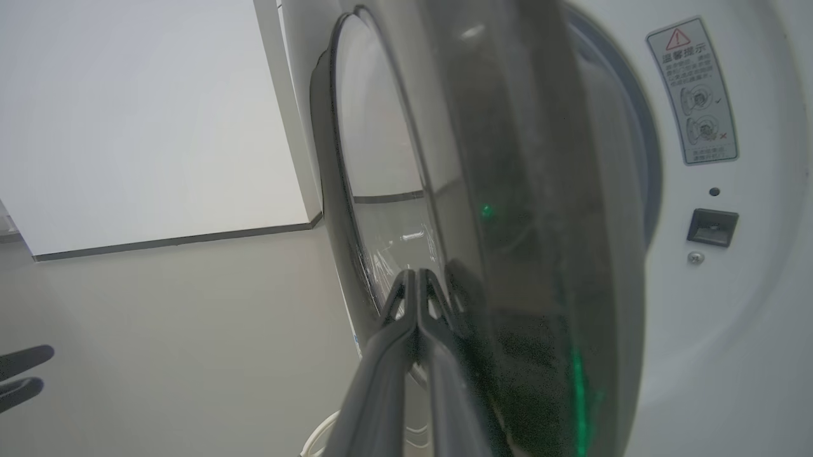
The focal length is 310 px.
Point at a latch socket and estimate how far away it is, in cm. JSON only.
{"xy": [712, 226], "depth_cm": 17.9}
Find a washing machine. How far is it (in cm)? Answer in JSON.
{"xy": [730, 330], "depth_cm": 18.1}
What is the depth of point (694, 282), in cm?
19.5
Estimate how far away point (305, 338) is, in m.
0.82
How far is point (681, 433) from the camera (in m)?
0.22
